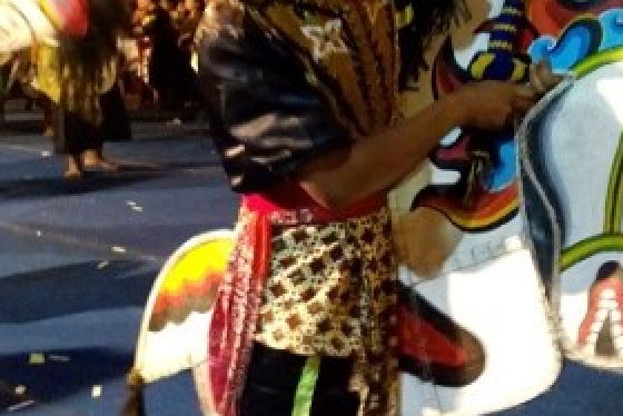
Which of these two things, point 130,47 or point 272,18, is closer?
point 272,18

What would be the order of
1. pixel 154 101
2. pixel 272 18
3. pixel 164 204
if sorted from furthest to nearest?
pixel 154 101
pixel 164 204
pixel 272 18

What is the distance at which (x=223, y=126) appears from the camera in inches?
71.0

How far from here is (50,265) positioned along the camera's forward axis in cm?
630

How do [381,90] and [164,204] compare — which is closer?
[381,90]

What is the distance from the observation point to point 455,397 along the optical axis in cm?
205

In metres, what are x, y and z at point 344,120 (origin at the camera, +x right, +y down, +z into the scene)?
(0.05, -0.14, 1.83)

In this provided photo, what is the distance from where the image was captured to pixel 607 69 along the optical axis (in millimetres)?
1892

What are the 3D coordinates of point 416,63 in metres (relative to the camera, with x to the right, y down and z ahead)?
(0.19, -0.26, 2.08)

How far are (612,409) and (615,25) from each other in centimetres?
219

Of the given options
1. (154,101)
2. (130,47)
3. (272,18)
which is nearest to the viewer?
(272,18)

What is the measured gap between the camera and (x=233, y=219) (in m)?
6.99

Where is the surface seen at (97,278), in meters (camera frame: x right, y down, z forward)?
(-1.10, 0.36, 5.91)

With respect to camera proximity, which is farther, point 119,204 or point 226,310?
point 119,204

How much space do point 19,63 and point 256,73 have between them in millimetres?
1944

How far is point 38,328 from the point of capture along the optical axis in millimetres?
5109

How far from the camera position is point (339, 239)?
1.92 m

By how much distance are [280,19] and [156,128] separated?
33.0 feet

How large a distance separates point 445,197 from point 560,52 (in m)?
0.33

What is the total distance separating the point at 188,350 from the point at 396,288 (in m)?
0.48

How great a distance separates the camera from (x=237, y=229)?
6.74ft

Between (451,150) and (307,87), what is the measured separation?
41 cm

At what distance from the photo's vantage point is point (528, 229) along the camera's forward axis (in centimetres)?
197
